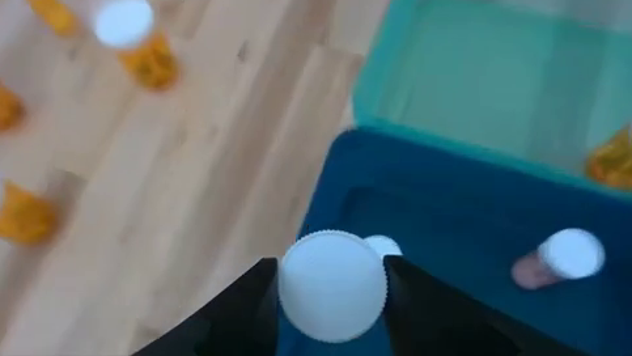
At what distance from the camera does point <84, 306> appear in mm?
Roughly 290 mm.
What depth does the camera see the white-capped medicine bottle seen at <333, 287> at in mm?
Roughly 92 mm.
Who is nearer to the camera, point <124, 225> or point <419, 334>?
Point <419, 334>.
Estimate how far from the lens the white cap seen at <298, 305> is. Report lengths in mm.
Roughly 91 mm.
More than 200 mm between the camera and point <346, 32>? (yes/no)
Yes.
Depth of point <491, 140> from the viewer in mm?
Roughly 323 mm.
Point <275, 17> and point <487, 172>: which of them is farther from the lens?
Point <275, 17>.
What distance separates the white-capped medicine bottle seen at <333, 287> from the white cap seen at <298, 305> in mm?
Roughly 8 mm.
